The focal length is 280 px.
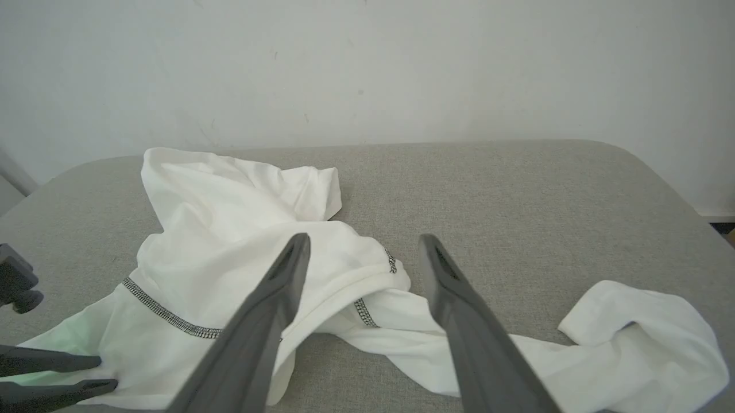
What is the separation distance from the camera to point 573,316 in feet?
0.713

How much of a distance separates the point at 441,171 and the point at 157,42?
1.925ft

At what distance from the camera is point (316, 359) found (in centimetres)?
22.4

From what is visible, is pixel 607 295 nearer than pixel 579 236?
Yes

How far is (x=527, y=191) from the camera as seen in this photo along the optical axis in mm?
343

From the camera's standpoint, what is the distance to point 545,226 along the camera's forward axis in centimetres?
29.7

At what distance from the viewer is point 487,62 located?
488mm

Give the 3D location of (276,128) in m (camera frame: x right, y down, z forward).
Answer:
(-0.199, -0.175, 0.629)

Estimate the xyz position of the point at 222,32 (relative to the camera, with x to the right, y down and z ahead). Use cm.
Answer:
(-26.0, -31.7, 50.3)

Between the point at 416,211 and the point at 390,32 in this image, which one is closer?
the point at 416,211

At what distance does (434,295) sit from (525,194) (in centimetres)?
30.9

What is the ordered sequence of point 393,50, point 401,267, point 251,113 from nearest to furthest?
1. point 401,267
2. point 393,50
3. point 251,113

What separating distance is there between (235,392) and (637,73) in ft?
2.298

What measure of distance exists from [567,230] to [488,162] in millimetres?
144

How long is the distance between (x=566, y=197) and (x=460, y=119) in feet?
0.950

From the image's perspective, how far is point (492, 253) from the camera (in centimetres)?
27.6

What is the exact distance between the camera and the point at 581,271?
10.09 inches

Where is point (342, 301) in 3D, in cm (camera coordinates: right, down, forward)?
(-1.7, 6.8, 20.1)

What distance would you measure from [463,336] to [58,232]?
0.542 m

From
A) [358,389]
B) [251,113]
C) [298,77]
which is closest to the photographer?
[358,389]

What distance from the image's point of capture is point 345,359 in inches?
8.75

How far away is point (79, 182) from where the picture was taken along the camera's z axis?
486 millimetres
